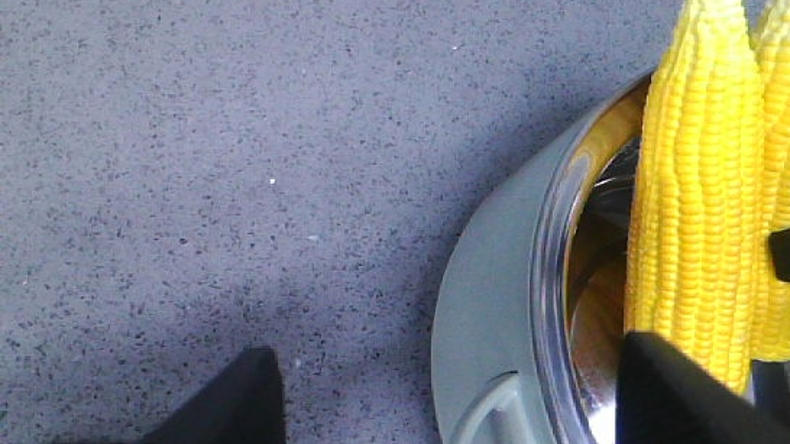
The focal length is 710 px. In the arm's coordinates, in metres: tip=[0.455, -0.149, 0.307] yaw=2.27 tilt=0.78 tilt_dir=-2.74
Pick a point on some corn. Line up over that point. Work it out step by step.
Corn: at (692, 243)
Where the gripper would land: (288, 442)
Gap right in the image ≈ 0.127 m
Gap up in the image ≈ 0.067 m
Image right, in the arm's axes = (cos(yaw), sin(yaw)) = (cos(2.27), sin(2.27)) = (-0.644, 0.765)
Image up, in the arm's axes = (-sin(yaw), cos(yaw)) = (-0.765, -0.644)
Move = gap right · image right + gap up · image up = 0.127 · (-0.644, 0.765) + 0.067 · (-0.765, -0.644) = (-0.133, 0.054) m
New position = tip + move = (0.455, -0.149) + (-0.133, 0.054) = (0.322, -0.095) m
Length of the move = √((-0.133)² + 0.054²) = 0.144 m
Lined up already (within 0.02 m)? 0.144 ≥ 0.02, so no
